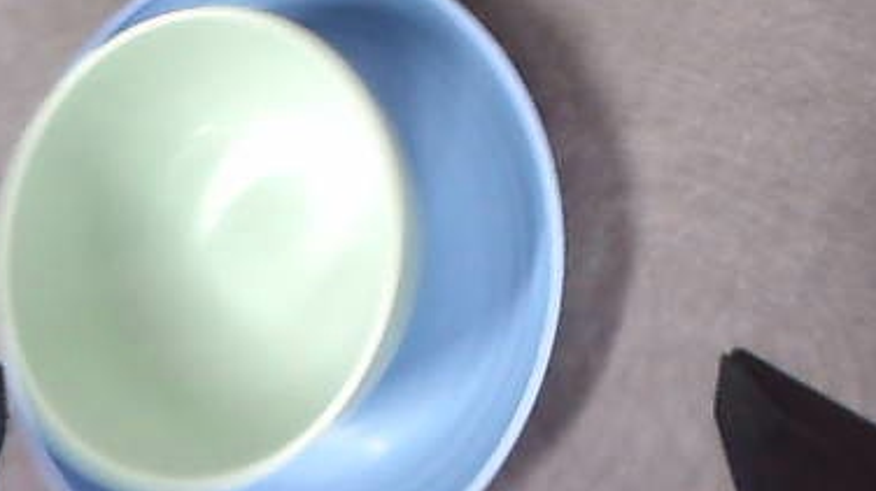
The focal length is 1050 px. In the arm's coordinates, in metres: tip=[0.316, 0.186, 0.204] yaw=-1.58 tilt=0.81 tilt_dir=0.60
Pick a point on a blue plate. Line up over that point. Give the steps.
Blue plate: at (380, 487)
Where the gripper would land: (714, 413)
Error right in the image ≈ -0.093 m
Error up in the image ≈ -0.022 m
Image right, in the arm's axes = (cos(yaw), sin(yaw)) = (cos(-1.58), sin(-1.58)) = (-0.009, -1.000)
Image up, in the arm's axes = (-sin(yaw), cos(yaw)) = (1.000, -0.009)
Move = error right × image right + error up × image up = -0.093 × (-0.009, -1.000) + (-0.022) × (1.000, -0.009) = (-0.021, 0.093) m
Target = tip + move = (0.316, 0.186) + (-0.021, 0.093) = (0.295, 0.279) m
Distance to move = √((-0.021)² + 0.093²) = 0.095 m
Lined up before moving (within 0.02 m)? 0.095 ≥ 0.02, so no
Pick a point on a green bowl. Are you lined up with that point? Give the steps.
Green bowl: at (199, 238)
Where the gripper would land: (714, 413)
Error right in the image ≈ -0.154 m
Error up in the image ≈ 0.054 m
Image right, in the arm's axes = (cos(yaw), sin(yaw)) = (cos(-1.58), sin(-1.58)) = (-0.009, -1.000)
Image up, in the arm's axes = (-sin(yaw), cos(yaw)) = (1.000, -0.009)
Move = error right × image right + error up × image up = -0.154 × (-0.009, -1.000) + 0.054 × (1.000, -0.009) = (0.055, 0.154) m
Target = tip + move = (0.316, 0.186) + (0.055, 0.154) = (0.371, 0.340) m
Distance to move = √(0.055² + 0.154²) = 0.164 m
Lined up (within 0.02 m)? 0.164 ≥ 0.02, so no
